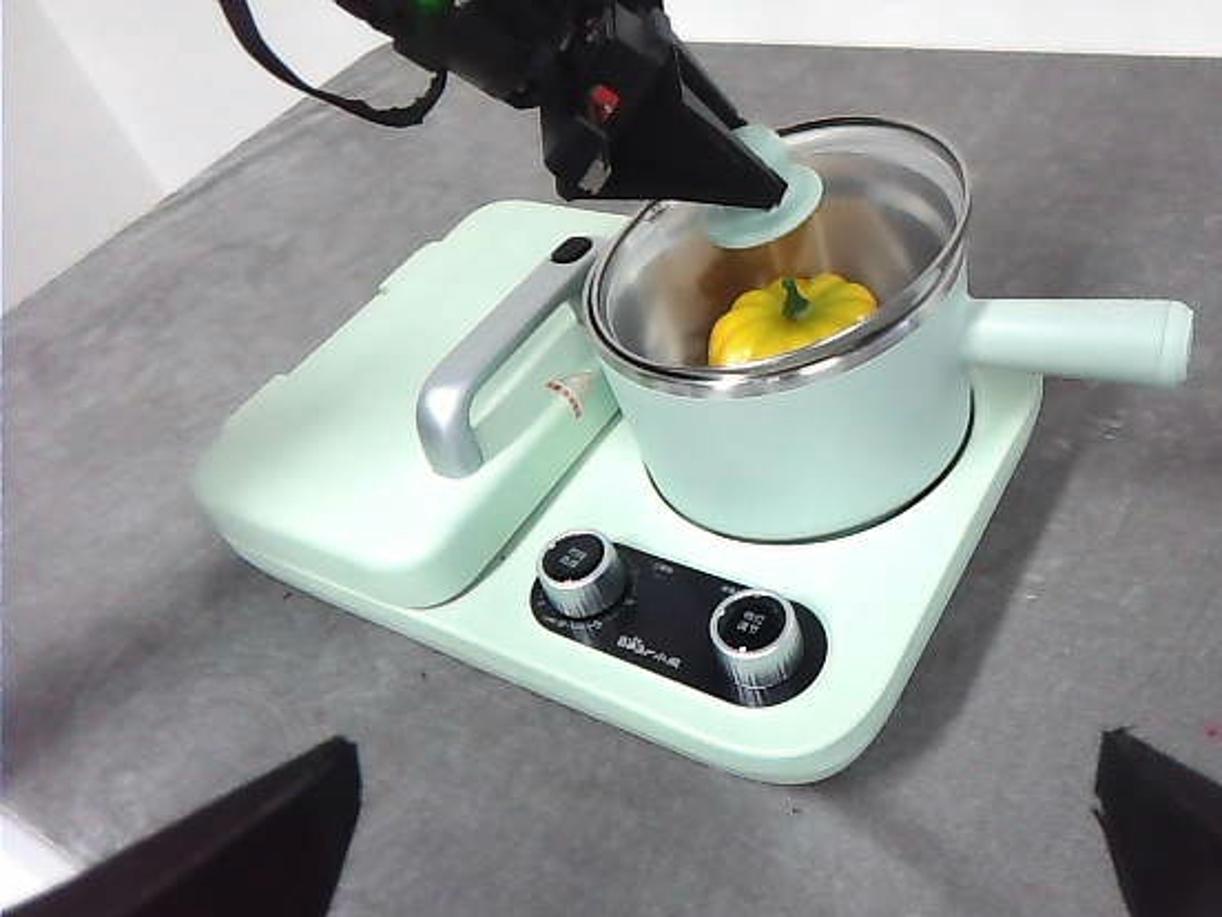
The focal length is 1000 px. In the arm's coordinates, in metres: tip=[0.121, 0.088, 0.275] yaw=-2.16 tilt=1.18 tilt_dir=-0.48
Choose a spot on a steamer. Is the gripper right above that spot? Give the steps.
Steamer: at (798, 455)
Going straight down, the gripper lands: below the image
Gap right in the image ~ -0.010 m
Gap up in the image ~ 0.224 m
Image right, in the arm's axes = (cos(yaw), sin(yaw)) = (cos(-2.16), sin(-2.16)) = (-0.556, -0.831)
Image up, in the arm's axes = (-sin(yaw), cos(yaw)) = (0.831, -0.556)
Move = gap right * image right + gap up * image up = -0.010 * (-0.556, -0.831) + 0.224 * (0.831, -0.556) = (0.192, -0.116) m
Goal = tip + move = (0.121, 0.088) + (0.192, -0.116) = (0.313, -0.028) m
Length of the move = sqrt(0.192**2 + (-0.116)**2) = 0.224 m
Lined up (within 0.02 m)? 0.224 >= 0.02, so no
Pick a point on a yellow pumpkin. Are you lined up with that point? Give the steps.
Yellow pumpkin: at (793, 320)
Going straight down, the gripper lands: below the image
Gap right in the image ~ -0.006 m
Gap up in the image ~ 0.306 m
Image right, in the arm's axes = (cos(yaw), sin(yaw)) = (cos(-2.16), sin(-2.16)) = (-0.556, -0.831)
Image up, in the arm's axes = (-sin(yaw), cos(yaw)) = (0.831, -0.556)
Move = gap right * image right + gap up * image up = -0.006 * (-0.556, -0.831) + 0.306 * (0.831, -0.556) = (0.258, -0.165) m
Goal = tip + move = (0.121, 0.088) + (0.258, -0.165) = (0.379, -0.077) m
Length of the move = sqrt(0.258**2 + (-0.165)**2) = 0.306 m
Lined up (within 0.02 m)? 0.306 >= 0.02, so no
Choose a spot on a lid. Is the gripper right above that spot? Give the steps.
Lid: at (886, 189)
Going straight down, the gripper lands: below the image
Gap right in the image ~ 0.042 m
Gap up in the image ~ 0.337 m
Image right, in the arm's axes = (cos(yaw), sin(yaw)) = (cos(-2.16), sin(-2.16)) = (-0.556, -0.831)
Image up, in the arm's axes = (-sin(yaw), cos(yaw)) = (0.831, -0.556)
Move = gap right * image right + gap up * image up = 0.042 * (-0.556, -0.831) + 0.337 * (0.831, -0.556) = (0.257, -0.222) m
Goal = tip + move = (0.121, 0.088) + (0.257, -0.222) = (0.378, -0.134) m
Length of the move = sqrt(0.257**2 + (-0.222)**2) = 0.340 m
Lined up (within 0.02 m)? 0.340 >= 0.02, so no
